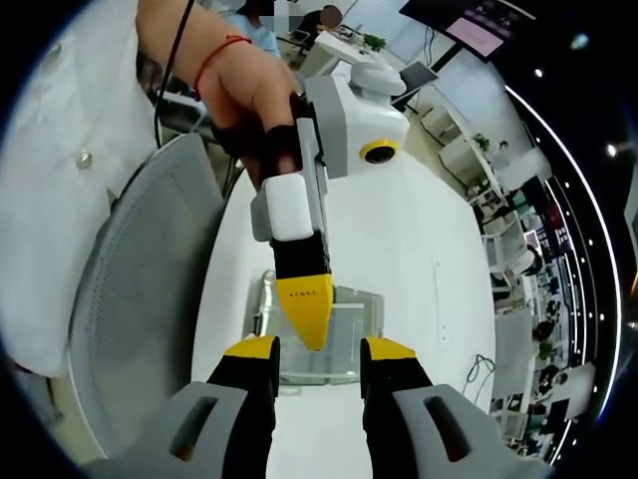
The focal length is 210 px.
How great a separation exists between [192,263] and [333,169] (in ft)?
0.839

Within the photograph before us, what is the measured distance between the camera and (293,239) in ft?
0.326

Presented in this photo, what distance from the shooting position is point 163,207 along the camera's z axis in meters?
0.199

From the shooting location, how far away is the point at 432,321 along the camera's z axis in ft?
1.566

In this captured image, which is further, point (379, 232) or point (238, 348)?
point (379, 232)

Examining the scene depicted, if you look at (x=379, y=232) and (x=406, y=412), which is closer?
(x=406, y=412)

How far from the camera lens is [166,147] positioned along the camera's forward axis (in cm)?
17.3

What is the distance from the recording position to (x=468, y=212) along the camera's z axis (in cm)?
94.4

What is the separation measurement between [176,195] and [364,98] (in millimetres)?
237

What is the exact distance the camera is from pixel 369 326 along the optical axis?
0.358 meters

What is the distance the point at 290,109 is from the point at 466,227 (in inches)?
40.56

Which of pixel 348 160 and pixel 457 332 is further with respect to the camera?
pixel 457 332

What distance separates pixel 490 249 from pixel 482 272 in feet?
3.854

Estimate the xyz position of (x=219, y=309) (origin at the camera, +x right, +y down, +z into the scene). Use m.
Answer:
(-0.145, 0.097, 0.273)

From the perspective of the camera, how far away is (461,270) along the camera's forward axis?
65.5 centimetres

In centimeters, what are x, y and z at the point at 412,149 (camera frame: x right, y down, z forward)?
(141.2, -143.5, 275.4)

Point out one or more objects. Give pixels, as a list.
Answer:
- grey mesh chair [151, 299]

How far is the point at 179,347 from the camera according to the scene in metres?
0.225
